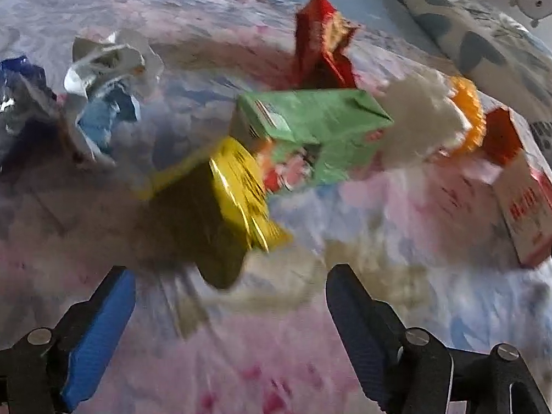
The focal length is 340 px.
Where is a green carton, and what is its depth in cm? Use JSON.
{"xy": [306, 137], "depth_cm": 15.9}
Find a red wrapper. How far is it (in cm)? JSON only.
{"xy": [324, 33], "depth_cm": 23.5}
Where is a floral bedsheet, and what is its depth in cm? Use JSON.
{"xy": [230, 413], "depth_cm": 10.8}
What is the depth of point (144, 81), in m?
0.175
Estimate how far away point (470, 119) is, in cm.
21.0
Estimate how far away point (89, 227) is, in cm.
15.1
